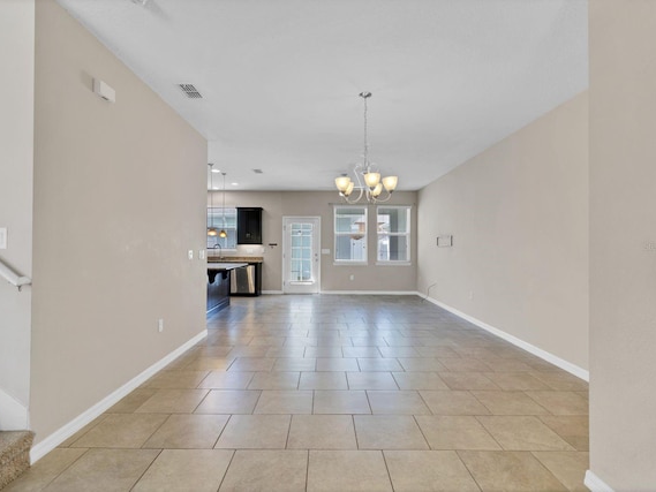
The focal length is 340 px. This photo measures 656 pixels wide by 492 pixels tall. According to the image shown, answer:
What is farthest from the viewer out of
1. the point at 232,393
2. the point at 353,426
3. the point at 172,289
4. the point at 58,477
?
the point at 172,289

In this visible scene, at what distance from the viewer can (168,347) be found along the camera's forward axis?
3492 millimetres

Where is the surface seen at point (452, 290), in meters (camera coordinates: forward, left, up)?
(6.39, -2.27, -0.83)

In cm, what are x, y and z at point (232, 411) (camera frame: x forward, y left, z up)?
(248, 70, -121)

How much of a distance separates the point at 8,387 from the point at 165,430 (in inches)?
35.4

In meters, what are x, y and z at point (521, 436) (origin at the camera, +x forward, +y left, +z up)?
(2.23, -1.23, -1.21)

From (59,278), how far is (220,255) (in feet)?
22.8

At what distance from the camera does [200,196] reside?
170 inches

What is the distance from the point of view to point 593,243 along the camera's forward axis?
1737mm

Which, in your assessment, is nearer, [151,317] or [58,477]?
[58,477]

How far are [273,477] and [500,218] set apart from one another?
4166mm

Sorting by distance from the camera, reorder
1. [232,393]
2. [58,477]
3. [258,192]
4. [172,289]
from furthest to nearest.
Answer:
1. [258,192]
2. [172,289]
3. [232,393]
4. [58,477]

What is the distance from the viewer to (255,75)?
2.89 m

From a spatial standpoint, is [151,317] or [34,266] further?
[151,317]

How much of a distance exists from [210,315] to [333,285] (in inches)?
148

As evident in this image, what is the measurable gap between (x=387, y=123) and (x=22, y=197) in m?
3.44

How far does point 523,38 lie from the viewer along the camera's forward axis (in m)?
2.43

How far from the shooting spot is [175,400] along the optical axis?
2655 mm

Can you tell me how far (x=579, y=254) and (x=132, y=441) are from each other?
3.90 metres

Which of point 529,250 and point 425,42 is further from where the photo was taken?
point 529,250

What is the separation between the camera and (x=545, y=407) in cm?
263

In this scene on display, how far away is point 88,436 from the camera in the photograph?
214cm

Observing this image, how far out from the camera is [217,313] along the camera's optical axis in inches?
238
